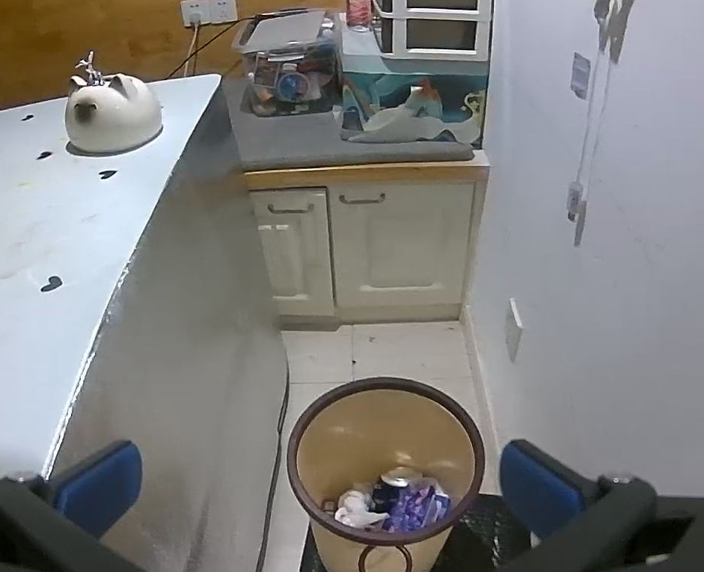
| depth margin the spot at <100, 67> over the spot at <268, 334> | 36.8 cm |
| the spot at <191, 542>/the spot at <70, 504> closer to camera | the spot at <70, 504> |
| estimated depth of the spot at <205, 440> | 78.0 cm |
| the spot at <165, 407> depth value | 64.6 cm |
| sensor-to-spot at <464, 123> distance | 123.5 cm |
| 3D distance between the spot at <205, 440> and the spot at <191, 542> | 16.0 cm |
